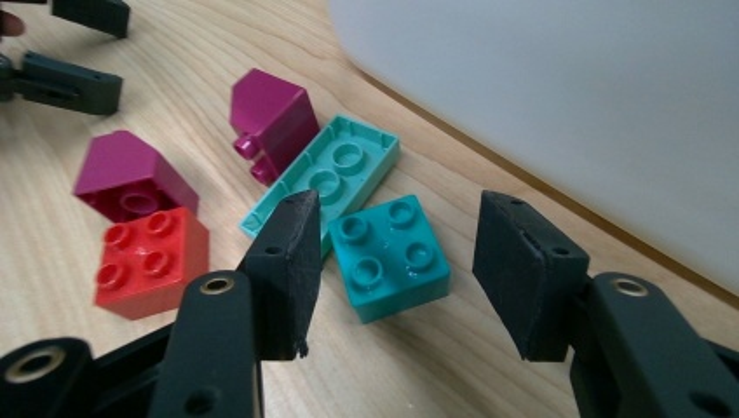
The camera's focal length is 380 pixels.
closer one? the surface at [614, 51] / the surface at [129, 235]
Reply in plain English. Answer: The nearer one is the surface at [614, 51].
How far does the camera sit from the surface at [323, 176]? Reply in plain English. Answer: Depth: 150 mm.
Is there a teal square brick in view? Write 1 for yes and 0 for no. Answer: 1
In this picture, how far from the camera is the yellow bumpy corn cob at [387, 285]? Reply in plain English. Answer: I can't see the yellow bumpy corn cob here.
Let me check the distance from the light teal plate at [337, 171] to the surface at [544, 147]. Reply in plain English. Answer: Approximately 76 mm.
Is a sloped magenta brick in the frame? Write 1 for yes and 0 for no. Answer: 1
